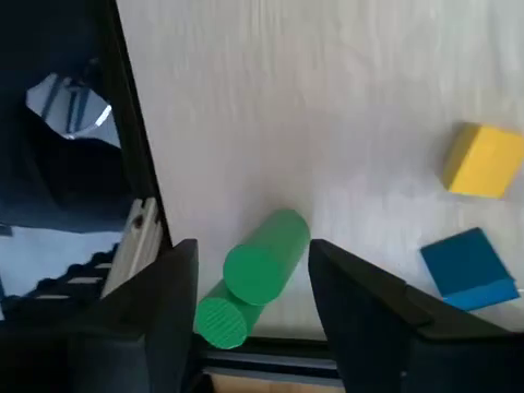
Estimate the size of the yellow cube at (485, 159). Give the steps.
Physical size ≈ 3.2 cm
Edges: (477, 195), (493, 126)
Size in the image = √((493 − 477)² + (195 − 126)²) = 71 px
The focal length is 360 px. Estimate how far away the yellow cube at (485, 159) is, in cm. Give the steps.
Depth = focal length × physical size / size in the image = 360 × 3.2 / 71 = 16.2 cm
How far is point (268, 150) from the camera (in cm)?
21.6
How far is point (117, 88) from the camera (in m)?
0.248
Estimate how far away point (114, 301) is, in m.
0.066
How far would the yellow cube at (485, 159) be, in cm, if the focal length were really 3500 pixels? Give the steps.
Depth = focal length × physical size / size in the image = 3500 × 3.2 / 71 = 157.7 cm
